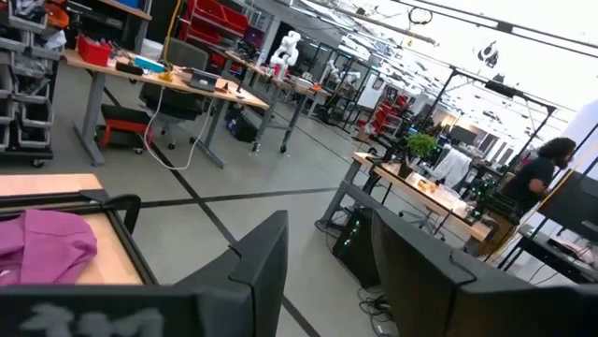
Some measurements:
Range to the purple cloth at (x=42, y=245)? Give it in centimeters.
58.5 centimeters
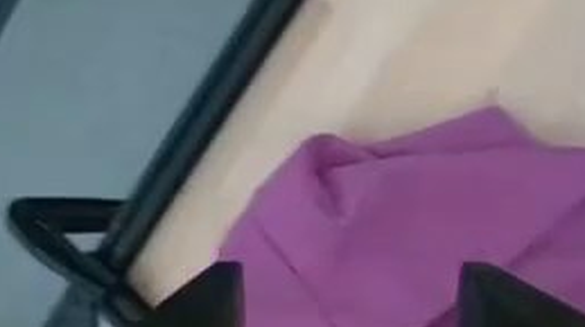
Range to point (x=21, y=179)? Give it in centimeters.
168.3 centimeters
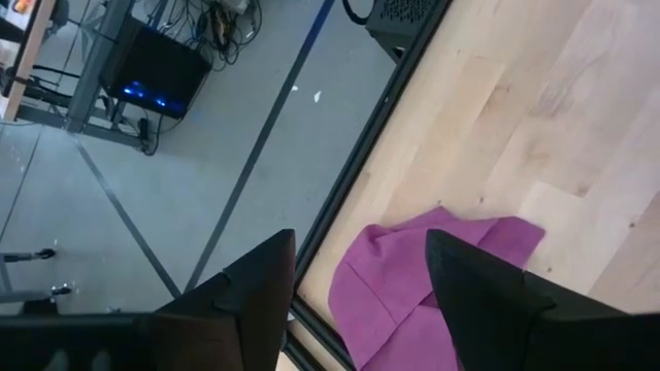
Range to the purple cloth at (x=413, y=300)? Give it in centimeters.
38.9 centimeters
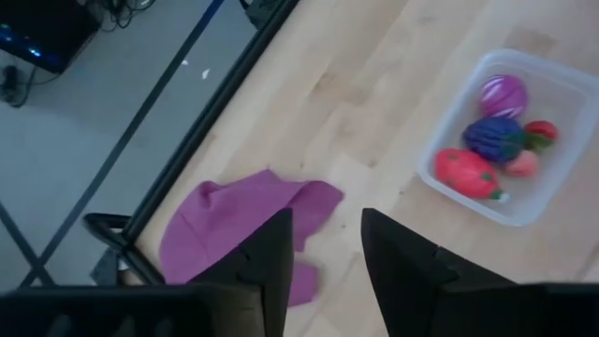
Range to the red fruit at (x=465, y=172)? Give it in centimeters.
32.1 centimeters
